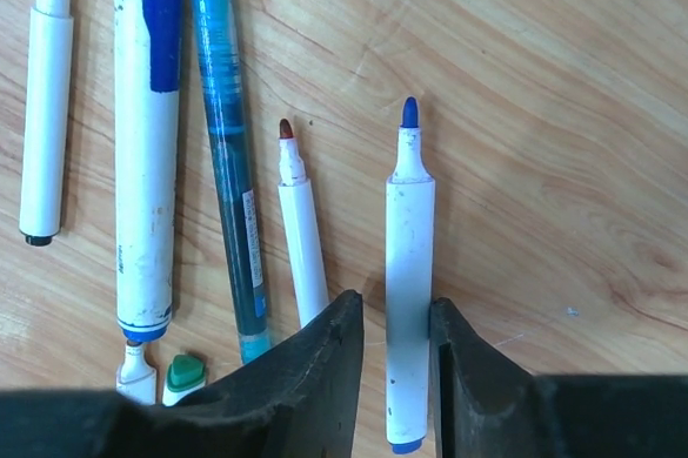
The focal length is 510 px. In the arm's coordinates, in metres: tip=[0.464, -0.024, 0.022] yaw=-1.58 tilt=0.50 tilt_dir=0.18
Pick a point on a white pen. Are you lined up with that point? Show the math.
White pen: pixel (51, 22)
Going straight down, the gripper lands at: (394, 303)
Error right in the picture ≈ -0.086 m
Error up in the picture ≈ 0.078 m
Picture right, in the arm's axes = (cos(yaw), sin(yaw)) = (cos(-1.58), sin(-1.58)) = (-0.009, -1.000)
Picture up, in the arm's axes = (-sin(yaw), cos(yaw)) = (1.000, -0.009)
Move = error right * picture right + error up * picture up = -0.086 * (-0.009, -1.000) + 0.078 * (1.000, -0.009) = (0.079, 0.085) m
Target = tip + move = (0.464, -0.024) + (0.079, 0.085) = (0.543, 0.061) m
Distance to move = sqrt(0.079^2 + 0.085^2) = 0.116 m
Lined up (within 0.02 m)? 0.116 >= 0.02, so no
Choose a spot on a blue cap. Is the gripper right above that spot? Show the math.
Blue cap: pixel (400, 448)
Going straight down, the gripper lands at: (394, 303)
Error right in the picture ≈ 0.000 m
Error up in the picture ≈ -0.051 m
Picture right, in the arm's axes = (cos(yaw), sin(yaw)) = (cos(-1.58), sin(-1.58)) = (-0.009, -1.000)
Picture up, in the arm's axes = (-sin(yaw), cos(yaw)) = (1.000, -0.009)
Move = error right * picture right + error up * picture up = 0.000 * (-0.009, -1.000) + (-0.051) * (1.000, -0.009) = (-0.051, 0.000) m
Target = tip + move = (0.464, -0.024) + (-0.051, 0.000) = (0.413, -0.024) m
Distance to move = sqrt((-0.051)^2 + 0.000^2) = 0.051 m
Lined up (within 0.02 m)? 0.051 >= 0.02, so no
